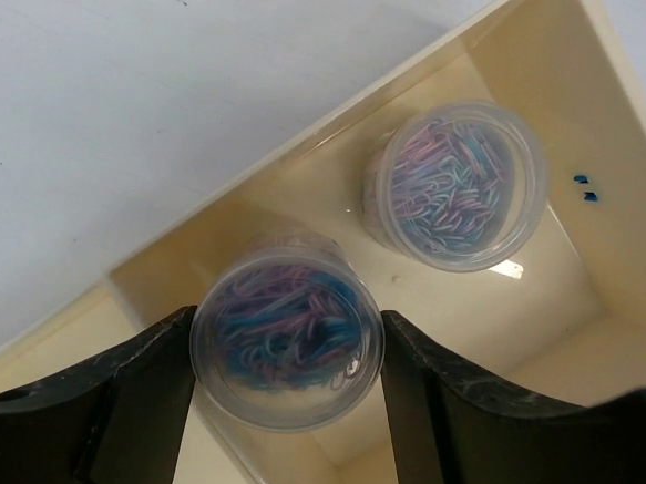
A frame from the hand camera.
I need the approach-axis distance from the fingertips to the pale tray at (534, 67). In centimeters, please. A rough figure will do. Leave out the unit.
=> 7
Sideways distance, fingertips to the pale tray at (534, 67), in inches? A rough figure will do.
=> 3 right
